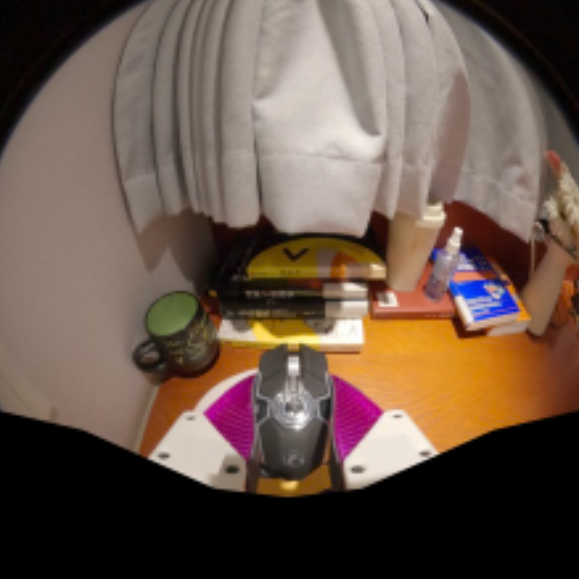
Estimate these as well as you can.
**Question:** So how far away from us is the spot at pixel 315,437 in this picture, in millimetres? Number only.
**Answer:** 98

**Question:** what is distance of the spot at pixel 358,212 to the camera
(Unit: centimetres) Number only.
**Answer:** 18.4

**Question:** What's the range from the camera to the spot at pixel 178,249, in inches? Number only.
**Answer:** 13.9

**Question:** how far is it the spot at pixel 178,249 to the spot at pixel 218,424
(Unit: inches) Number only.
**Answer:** 13.1

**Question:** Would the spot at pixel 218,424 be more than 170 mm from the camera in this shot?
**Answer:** no

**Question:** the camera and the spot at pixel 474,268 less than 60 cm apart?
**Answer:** yes

